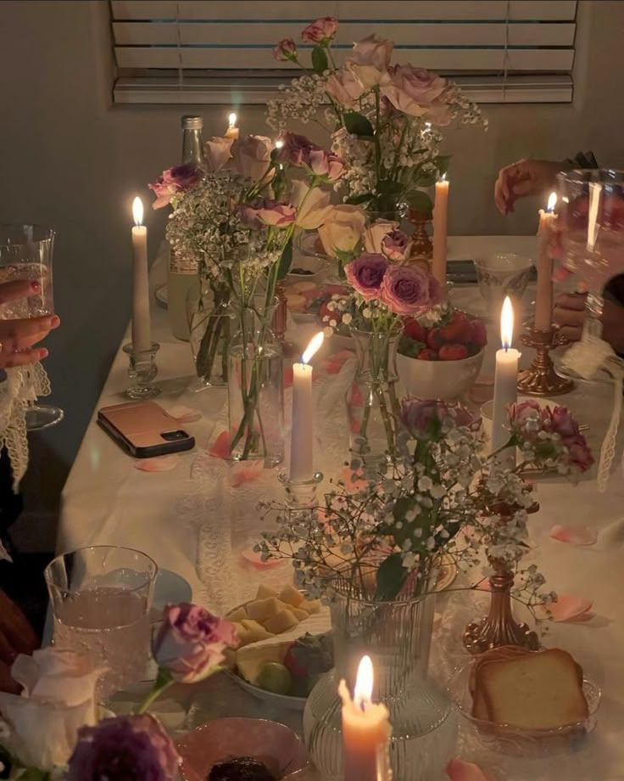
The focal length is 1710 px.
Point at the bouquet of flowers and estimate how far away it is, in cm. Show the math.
Pixel: (427, 506)
Endpoints: (264, 557), (582, 440)
Span in pixels = sqrt((582 - 264)**2 + (557 - 440)**2) = 339 px
Real span ~ 25.3 cm
Depth = focal length * real span / span in pixels = 1710 * 25.3 / 339 = 127.6 cm
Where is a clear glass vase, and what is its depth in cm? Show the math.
Pixel: (256, 388)
Endpoints: (253, 306), (266, 466)
Span in pixels = sqrt((266 - 253)**2 + (466 - 306)**2) = 161 px
Real span ~ 17.1 cm
Depth = focal length * real span / span in pixels = 1710 * 17.1 / 161 = 181.6 cm
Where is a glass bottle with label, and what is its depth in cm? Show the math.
Pixel: (186, 264)
Endpoints: (175, 337), (194, 116)
Span in pixels = sqrt((194 - 175)**2 + (337 - 116)**2) = 222 px
Real span ~ 28.9 cm
Depth = focal length * real span / span in pixels = 1710 * 28.9 / 222 = 222.6 cm
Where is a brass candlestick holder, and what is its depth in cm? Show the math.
Pixel: (500, 609)
Endpoints: (497, 646), (510, 508)
Span in pixels = sqrt((510 - 497)**2 + (646 - 508)**2) = 139 px
Real span ~ 11.7 cm
Depth = focal length * real span / span in pixels = 1710 * 11.7 / 139 = 143.9 cm
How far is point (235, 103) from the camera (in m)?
2.945
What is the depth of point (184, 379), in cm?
208.2
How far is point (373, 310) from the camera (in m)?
1.735
